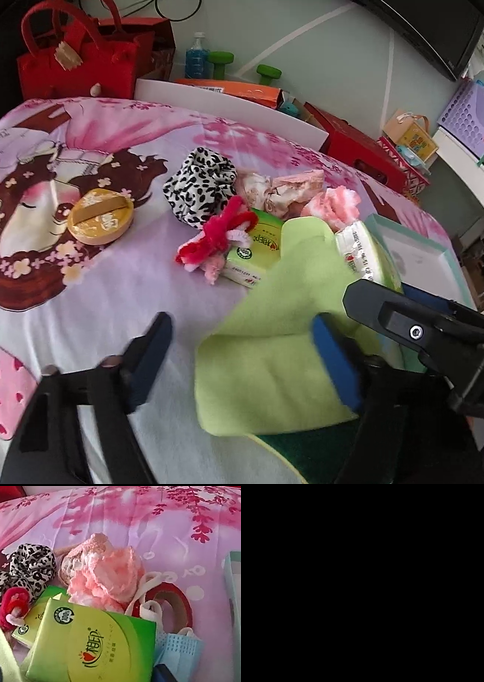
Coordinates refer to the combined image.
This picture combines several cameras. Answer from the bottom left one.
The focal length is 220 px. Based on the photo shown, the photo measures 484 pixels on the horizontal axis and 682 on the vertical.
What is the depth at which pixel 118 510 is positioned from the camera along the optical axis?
320 mm

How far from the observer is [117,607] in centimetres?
14.4

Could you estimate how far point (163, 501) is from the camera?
322 millimetres

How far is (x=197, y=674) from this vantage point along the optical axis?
0.156m

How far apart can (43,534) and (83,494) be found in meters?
0.120

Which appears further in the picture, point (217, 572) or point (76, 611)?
point (217, 572)

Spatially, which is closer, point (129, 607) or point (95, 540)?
point (129, 607)

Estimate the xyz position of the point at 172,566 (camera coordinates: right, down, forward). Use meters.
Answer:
(0.057, -0.019, 0.234)

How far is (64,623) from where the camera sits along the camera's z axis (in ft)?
0.371

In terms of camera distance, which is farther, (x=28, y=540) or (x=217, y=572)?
(x=28, y=540)

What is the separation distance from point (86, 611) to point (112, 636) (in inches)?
0.81

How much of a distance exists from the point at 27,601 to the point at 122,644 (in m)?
0.106

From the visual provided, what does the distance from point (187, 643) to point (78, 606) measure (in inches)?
2.80

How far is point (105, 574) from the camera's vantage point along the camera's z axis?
0.475ft

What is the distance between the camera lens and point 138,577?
0.539 feet

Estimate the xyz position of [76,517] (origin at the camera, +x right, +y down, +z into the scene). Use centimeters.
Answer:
(-6.4, -10.5, 32.5)

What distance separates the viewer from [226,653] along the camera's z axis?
0.536 feet
